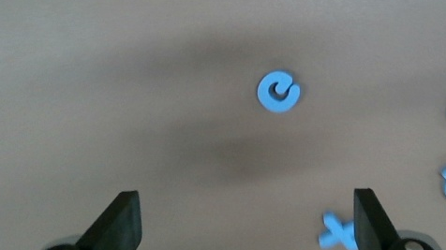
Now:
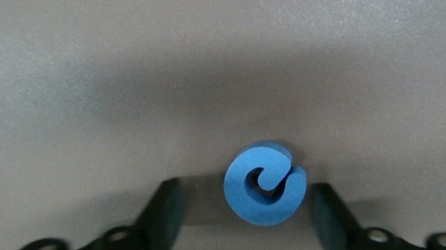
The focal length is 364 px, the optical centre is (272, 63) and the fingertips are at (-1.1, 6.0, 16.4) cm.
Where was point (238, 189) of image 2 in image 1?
[265, 94]
